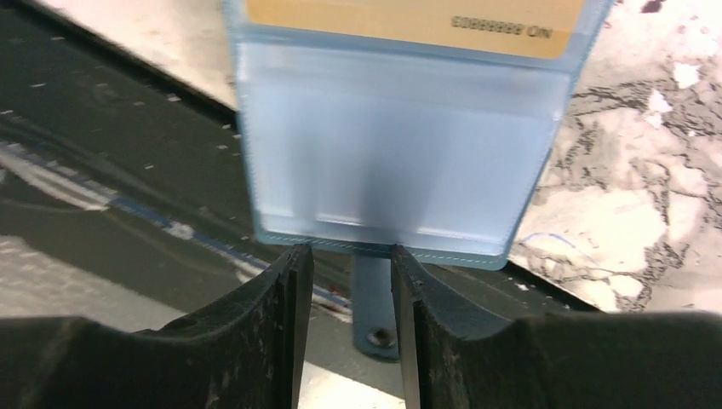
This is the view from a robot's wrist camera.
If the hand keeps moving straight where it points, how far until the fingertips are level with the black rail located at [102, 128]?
32 millimeters
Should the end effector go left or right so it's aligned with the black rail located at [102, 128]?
left
